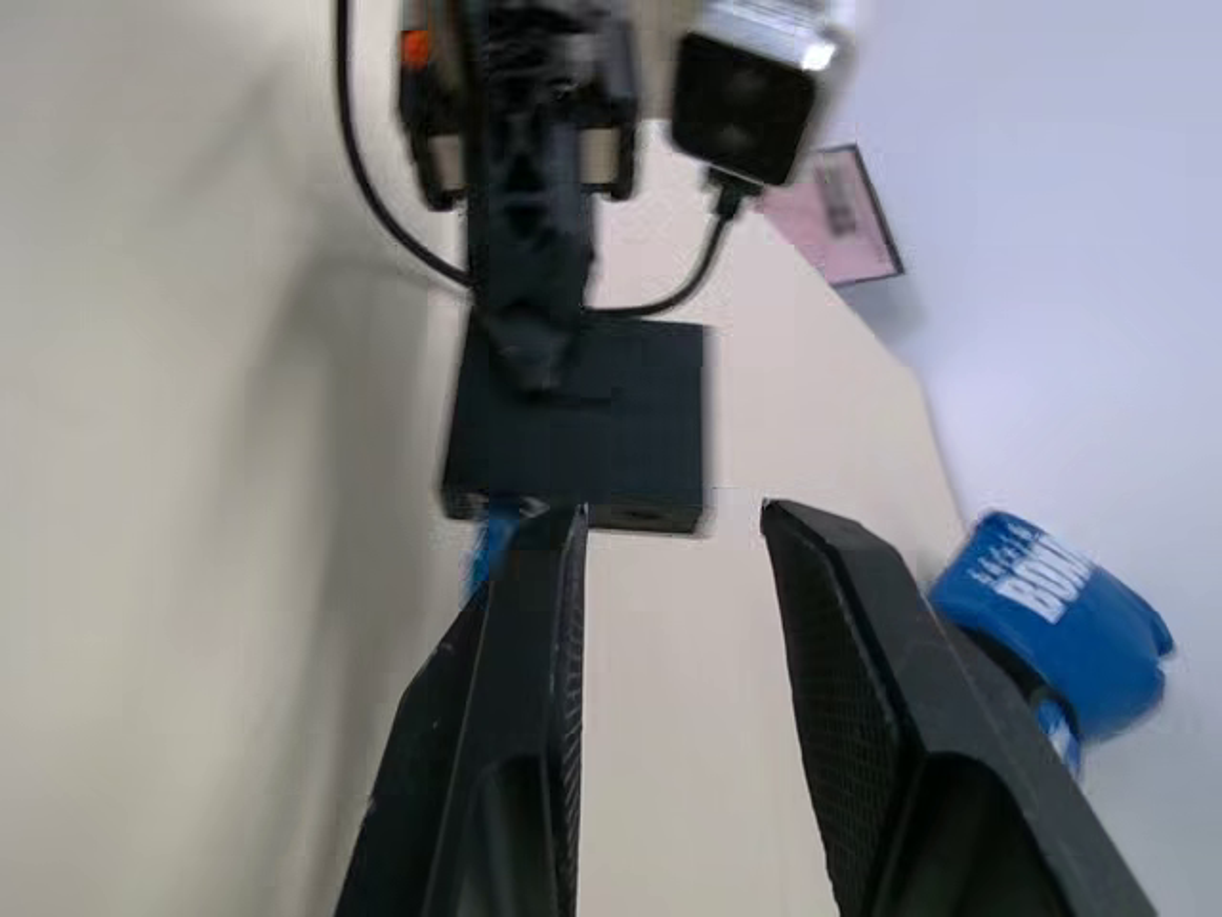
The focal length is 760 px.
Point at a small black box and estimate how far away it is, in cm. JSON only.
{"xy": [613, 444], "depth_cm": 15.9}
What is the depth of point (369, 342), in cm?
26.6
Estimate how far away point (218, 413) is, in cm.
21.2
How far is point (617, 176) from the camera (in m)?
0.189
